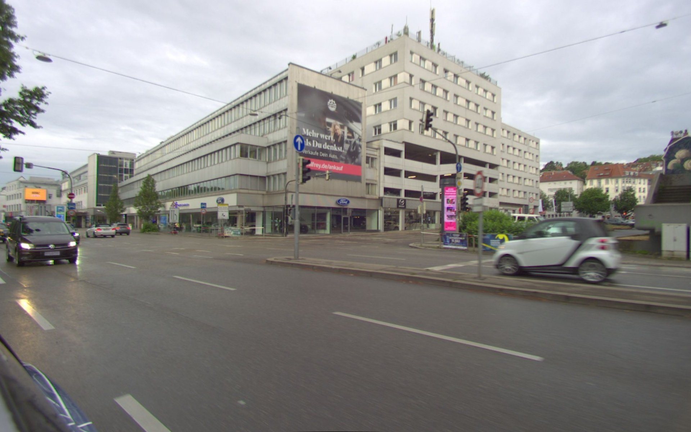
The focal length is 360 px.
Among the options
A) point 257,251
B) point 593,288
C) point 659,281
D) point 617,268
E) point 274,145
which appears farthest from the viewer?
point 274,145

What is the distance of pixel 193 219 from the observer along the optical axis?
63364mm

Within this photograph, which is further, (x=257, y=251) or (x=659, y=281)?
(x=257, y=251)

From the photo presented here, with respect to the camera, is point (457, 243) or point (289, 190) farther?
point (289, 190)

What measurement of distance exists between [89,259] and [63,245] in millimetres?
1757

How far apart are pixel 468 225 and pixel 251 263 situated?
65.1ft

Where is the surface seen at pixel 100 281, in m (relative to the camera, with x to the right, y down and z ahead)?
(-6.17, 1.66, 9.24)

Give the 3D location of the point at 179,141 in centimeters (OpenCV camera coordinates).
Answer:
(-3162, -1397, 7051)

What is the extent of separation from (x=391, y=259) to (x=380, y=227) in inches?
1366

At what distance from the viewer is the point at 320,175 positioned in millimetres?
35205

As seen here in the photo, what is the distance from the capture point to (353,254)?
54.3ft

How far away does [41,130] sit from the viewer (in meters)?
28.4

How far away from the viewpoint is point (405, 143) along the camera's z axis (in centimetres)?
5201

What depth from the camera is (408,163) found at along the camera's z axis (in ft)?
172

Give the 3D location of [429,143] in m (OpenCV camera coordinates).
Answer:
(13.79, -10.71, 55.35)

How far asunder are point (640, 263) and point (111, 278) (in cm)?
1267

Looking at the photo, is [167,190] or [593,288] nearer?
[593,288]

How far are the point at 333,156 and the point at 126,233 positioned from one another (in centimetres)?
2675

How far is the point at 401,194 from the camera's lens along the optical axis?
51327mm

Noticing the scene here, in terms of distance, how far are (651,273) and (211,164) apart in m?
47.6

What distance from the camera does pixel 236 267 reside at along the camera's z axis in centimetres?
1168

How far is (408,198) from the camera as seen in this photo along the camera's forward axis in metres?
52.3

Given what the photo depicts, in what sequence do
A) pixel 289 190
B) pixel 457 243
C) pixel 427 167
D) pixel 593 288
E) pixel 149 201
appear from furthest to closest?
pixel 149 201, pixel 427 167, pixel 289 190, pixel 457 243, pixel 593 288
